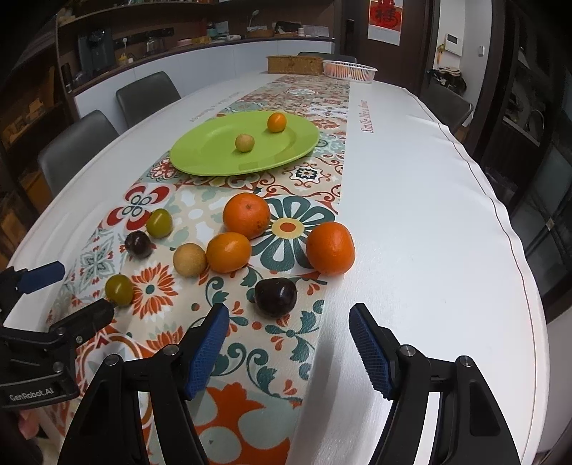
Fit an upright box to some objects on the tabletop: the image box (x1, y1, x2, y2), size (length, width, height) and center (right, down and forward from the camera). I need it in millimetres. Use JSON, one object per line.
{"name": "dark cherry", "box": [254, 278, 297, 318], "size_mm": [27, 23, 22], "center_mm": [-7, 45, 143]}

